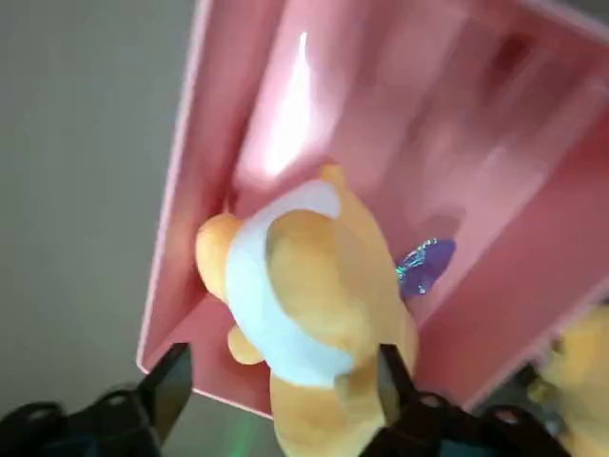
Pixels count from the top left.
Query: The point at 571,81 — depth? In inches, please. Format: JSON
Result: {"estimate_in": 9.1}
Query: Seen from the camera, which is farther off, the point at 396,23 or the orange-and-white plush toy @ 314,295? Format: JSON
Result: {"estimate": "point at 396,23"}
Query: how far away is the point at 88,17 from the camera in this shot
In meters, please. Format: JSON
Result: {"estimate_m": 0.254}
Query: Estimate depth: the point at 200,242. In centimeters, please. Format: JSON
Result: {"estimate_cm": 24.2}
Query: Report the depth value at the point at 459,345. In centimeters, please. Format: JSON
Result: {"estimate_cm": 29.9}
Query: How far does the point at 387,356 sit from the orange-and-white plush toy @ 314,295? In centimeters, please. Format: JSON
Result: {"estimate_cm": 4.8}
